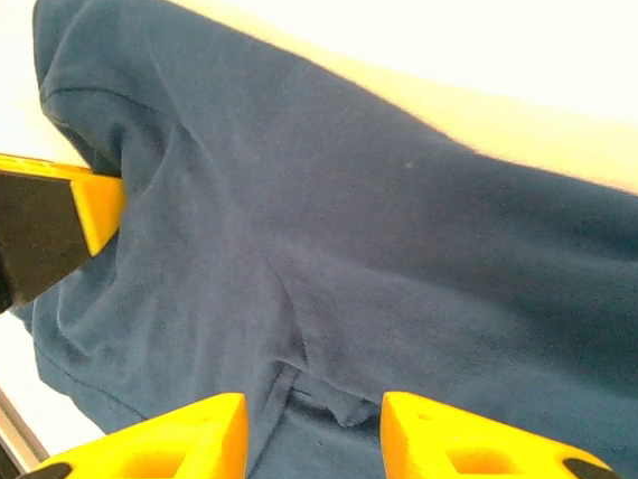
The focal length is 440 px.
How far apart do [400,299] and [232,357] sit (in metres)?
0.080

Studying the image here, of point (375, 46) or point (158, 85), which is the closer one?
point (375, 46)

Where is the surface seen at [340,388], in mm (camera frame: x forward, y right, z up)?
(163, 8, -56)

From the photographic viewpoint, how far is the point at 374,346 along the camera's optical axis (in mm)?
157

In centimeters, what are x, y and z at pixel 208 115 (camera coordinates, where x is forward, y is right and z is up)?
(17.6, -4.4, 5.0)

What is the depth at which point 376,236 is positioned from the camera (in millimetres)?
156

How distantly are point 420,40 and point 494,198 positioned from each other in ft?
0.188

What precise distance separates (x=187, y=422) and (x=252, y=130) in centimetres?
11.7

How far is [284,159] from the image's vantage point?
16.5 cm

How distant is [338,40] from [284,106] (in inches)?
1.19

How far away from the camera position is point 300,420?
6.87 inches

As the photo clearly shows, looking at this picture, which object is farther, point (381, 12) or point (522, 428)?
point (381, 12)

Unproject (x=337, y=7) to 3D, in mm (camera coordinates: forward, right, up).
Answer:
(160, 7, 84)

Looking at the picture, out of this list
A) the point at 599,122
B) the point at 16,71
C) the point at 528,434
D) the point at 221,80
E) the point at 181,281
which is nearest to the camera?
the point at 528,434

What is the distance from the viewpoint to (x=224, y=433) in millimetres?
72

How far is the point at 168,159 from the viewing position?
0.191m

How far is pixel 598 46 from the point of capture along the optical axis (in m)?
0.120

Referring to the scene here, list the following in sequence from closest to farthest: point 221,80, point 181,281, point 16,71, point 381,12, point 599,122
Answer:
1. point 599,122
2. point 381,12
3. point 221,80
4. point 181,281
5. point 16,71

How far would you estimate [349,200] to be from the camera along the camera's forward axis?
16.0 cm

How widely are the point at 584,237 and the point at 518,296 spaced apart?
0.024m

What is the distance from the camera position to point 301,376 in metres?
0.171

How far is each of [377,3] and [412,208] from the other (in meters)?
0.071

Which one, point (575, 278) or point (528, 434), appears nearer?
point (528, 434)
